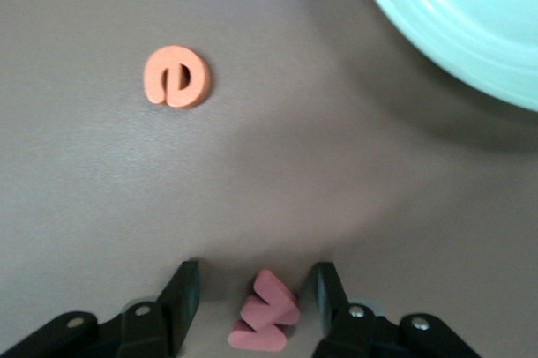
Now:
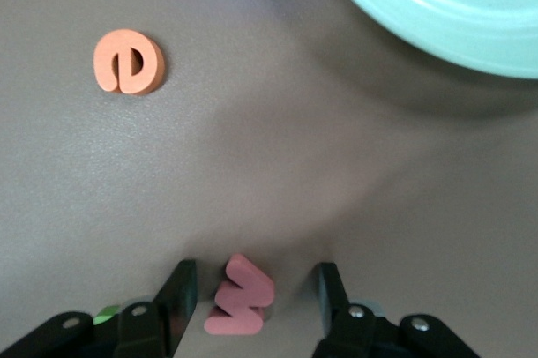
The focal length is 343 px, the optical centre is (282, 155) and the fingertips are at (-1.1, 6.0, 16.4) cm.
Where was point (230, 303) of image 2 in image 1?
[255, 318]
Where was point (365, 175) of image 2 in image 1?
[383, 193]
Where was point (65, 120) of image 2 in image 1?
[111, 127]
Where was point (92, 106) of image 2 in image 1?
[137, 116]
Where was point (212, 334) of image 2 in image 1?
[235, 348]
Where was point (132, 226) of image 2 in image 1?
[165, 234]
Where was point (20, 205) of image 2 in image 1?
[62, 206]
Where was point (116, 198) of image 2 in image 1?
[153, 206]
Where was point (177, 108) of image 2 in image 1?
[218, 123]
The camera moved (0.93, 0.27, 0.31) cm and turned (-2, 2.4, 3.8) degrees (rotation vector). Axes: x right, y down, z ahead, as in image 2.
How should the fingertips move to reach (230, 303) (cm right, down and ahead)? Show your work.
Match in image 1: (255, 318)
Lens distortion: small
With the camera's turn undone = (255, 318) rotated by (2, -2.4, -3.8) degrees = (251, 306)
Parallax in x = 251 - 230 = 21 px
Pixels from centre = 251 - 282 = -31 px
Depth = (focal length · move right - pixels from centre · move ahead) / parallax = (343 · 0.93 - (-31) · 0.31) / 21 = (318.99 - (-9.61)) / 21 = 328.6 / 21 = 15.6 cm
Right of the camera = (x - centre x) · depth / focal length = (230 - 282) · 15.6 / 343 = -2.4 cm
Down from the camera = (y - centre y) · depth / focal length = (303 - 155) · 15.6 / 343 = 6.7 cm
Offset = (right, down, depth) - fingertips = (-2.4, 6.7, 15.6) - (-1.1, 6.0, 16.4) = (-1.3, 0.7, -0.8) cm
If I closed now, would that point be between the fingertips? yes
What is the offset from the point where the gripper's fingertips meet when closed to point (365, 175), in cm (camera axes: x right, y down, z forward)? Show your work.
Match in image 1: (383, 193)
Lens distortion: small
With the camera's turn undone = (383, 193) rotated by (2, -2.4, -3.8) degrees = (369, 174)
Parallax in x = 369 - 365 = 4 px, too small to triangulate
Estimated depth ≈ 14.8 cm
Right of the camera = (x - centre x) · depth / focal length = (365 - 282) · 14.8 / 343 = 3.6 cm
Down from the camera = (y - centre y) · depth / focal length = (175 - 155) · 14.8 / 343 = 0.9 cm
Offset = (right, down, depth) - fingertips = (3.6, 0.9, 14.8) - (-1.1, 6.0, 16.4) = (4.7, -5.1, -1.6) cm
If I closed now, would that point be between the fingertips? no
